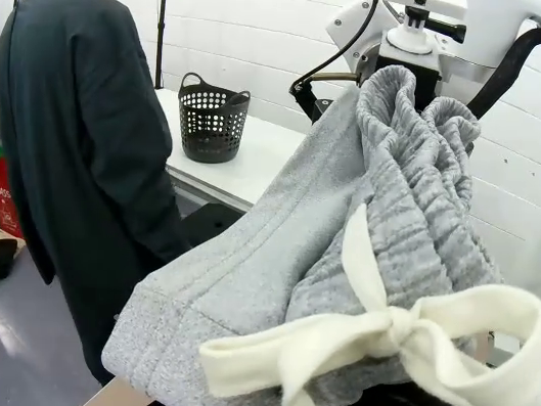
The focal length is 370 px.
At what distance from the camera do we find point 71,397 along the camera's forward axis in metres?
1.19

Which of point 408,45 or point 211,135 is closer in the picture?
point 408,45

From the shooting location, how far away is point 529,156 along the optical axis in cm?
136.5

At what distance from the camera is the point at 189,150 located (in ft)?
3.77

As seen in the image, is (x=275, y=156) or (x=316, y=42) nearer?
(x=275, y=156)

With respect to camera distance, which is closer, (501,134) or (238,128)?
(238,128)

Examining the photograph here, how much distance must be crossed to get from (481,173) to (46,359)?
83.58 inches

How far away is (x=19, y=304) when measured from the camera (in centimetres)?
149.7

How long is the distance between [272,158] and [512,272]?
1365mm

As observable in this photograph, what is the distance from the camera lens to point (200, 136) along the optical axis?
3.641ft

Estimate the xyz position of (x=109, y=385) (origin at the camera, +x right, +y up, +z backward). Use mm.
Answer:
(-251, -286, -493)

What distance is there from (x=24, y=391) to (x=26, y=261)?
31.80 inches

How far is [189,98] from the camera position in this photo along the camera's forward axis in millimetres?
1149

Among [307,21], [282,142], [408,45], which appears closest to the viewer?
[408,45]

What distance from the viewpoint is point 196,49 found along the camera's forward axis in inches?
77.29

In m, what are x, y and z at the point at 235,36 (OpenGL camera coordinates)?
(-0.179, 0.884, -1.818)

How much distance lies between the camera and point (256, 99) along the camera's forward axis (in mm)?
1926

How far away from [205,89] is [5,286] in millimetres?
1486

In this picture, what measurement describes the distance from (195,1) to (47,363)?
1976 mm

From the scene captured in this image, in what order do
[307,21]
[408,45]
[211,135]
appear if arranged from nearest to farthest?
[408,45] → [211,135] → [307,21]

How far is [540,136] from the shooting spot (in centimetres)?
130.4

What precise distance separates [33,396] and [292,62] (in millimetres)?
1930

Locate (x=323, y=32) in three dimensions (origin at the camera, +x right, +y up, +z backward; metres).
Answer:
(0.253, 0.803, -1.602)
